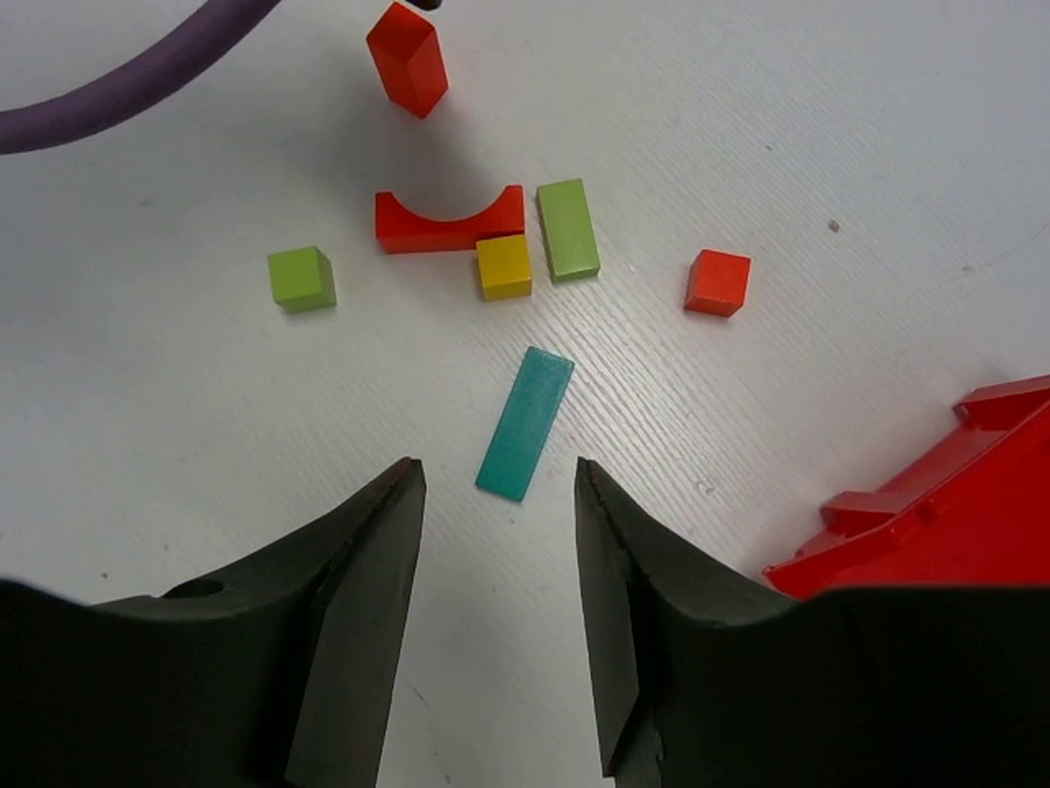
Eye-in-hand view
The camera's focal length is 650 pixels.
Question: To narrow the gap between the lime-green cube at <301, 271> and the lime-green bar at <563, 201> by nudging only the lime-green bar at <563, 201>, which side of the lime-green bar at <563, 201> do you touch, right or left, in the camera's view?
Answer: right

Question: One person says the lime-green bar at <563, 201> is left of the lime-green cube at <301, 271> in the camera view; another says right. Which word did the correct person use: left or right?
Answer: right

Question: If this photo were flipped upside down, would the lime-green cube at <301, 271> appear below the teal bar at <512, 458>?
Answer: yes

